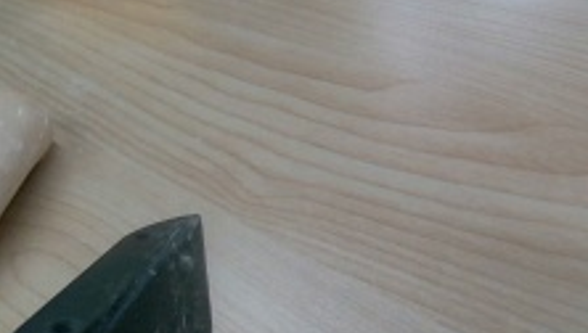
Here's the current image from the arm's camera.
Calculate the distance from the surface at <287, 141> to the surface at <549, 120>.
A) 8.7 cm
B) 16.3 cm
Answer: A
Find the distance between the surface at <287, 141> and the camera.
A) 19.9 cm
B) 5.5 cm
C) 10.5 cm
D) 2.9 cm
Answer: A
Which is more close to camera, the surface at <279, 199> or the surface at <176, 46>?
A) the surface at <279, 199>
B) the surface at <176, 46>
Answer: A
Now determine: the surface at <22, 284> or the surface at <252, 146>, which is farther from the camera?
A) the surface at <252, 146>
B) the surface at <22, 284>
Answer: A
